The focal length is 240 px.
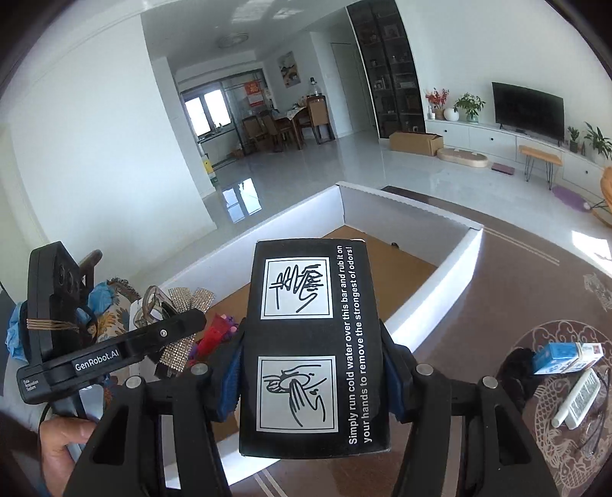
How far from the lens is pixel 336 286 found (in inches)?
4.08

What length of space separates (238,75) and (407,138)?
4.279 m

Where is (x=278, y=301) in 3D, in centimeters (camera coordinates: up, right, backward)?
(-1.7, -1.4, -10.0)

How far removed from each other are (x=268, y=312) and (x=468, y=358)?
0.269 meters

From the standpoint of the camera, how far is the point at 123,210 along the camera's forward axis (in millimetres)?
1406

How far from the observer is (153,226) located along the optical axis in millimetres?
1638

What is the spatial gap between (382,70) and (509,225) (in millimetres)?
3213

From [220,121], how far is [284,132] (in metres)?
1.746

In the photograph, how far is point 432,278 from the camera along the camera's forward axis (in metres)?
0.218

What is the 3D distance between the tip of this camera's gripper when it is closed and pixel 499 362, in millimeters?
263

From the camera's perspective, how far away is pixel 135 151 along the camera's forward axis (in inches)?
50.70

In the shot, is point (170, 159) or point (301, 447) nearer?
point (301, 447)

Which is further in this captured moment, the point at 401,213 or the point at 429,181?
the point at 429,181

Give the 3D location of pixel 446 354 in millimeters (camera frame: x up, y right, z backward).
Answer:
(-116, 169, -242)

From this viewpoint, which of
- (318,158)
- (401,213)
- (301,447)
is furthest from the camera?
(318,158)

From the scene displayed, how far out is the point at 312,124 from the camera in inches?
143.65

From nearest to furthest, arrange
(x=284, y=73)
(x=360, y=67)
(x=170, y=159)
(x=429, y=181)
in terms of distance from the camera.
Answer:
(x=170, y=159), (x=429, y=181), (x=360, y=67), (x=284, y=73)

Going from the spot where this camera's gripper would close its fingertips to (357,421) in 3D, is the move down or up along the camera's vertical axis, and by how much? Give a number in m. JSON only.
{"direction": "down", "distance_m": 0.023}

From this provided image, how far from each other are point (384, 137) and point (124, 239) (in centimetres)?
344.9

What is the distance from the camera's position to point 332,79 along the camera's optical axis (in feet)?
11.034

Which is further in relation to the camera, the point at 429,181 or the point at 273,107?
the point at 273,107

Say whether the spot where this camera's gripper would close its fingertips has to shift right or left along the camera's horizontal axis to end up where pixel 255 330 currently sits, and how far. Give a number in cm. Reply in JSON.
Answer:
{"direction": "left", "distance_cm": 2.4}

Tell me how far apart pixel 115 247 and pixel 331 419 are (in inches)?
84.72

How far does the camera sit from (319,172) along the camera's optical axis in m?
2.621

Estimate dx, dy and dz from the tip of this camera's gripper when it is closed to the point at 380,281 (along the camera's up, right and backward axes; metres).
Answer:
(0.005, 0.116, -0.252)

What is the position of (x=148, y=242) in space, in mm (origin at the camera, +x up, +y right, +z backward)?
(164, -1378, -1656)

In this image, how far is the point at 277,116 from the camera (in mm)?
3883
